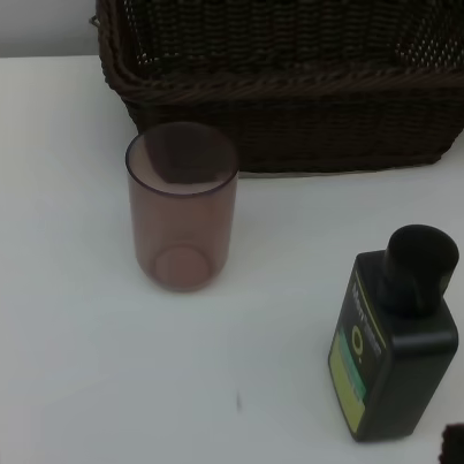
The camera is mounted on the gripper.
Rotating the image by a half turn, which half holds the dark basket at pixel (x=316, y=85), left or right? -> left
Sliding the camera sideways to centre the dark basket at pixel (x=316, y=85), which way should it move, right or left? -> right
